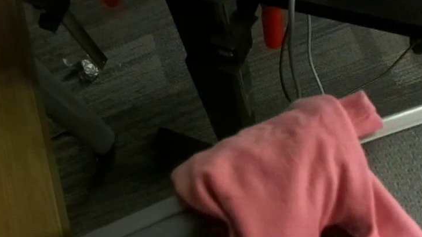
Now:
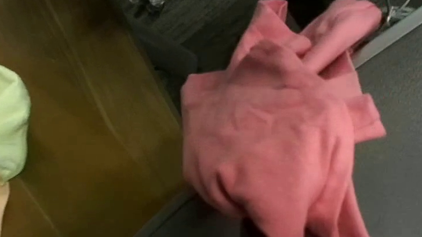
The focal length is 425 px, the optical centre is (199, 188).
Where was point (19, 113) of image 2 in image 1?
out of view
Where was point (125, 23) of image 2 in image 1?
[32, 77]
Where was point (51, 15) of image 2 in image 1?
out of view
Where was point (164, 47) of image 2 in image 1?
[81, 116]
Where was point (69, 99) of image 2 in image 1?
out of view
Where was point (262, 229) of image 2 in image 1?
on the gripper
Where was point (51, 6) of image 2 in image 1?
out of view
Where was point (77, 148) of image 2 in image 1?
out of view
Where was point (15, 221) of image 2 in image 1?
out of view
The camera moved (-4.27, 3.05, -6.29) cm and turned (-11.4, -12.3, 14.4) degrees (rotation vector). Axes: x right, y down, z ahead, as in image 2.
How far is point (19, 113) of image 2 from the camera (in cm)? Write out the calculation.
Same point in image 1: out of view, so can't triangulate
Estimated depth ≈ 47.9 cm
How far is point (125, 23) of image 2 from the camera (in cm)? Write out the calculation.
Same point in image 1: (32, 77)
Lens distortion: small
Without the rotation = (32, 77) rotated by (11.4, 12.3, -14.4) degrees = (91, 27)
Disparity in x = 91 - 125 = -34 px
Pixels from centre = 91 - 199 = -108 px
Depth = (focal length × move right - pixels from centre × move ahead) / disparity = (425 × (-4.27) - (-108) × (-6.29)) / (-34) = (-1814.75 - 679.32) / (-34) = -2494.07 / (-34) = 73.4 cm
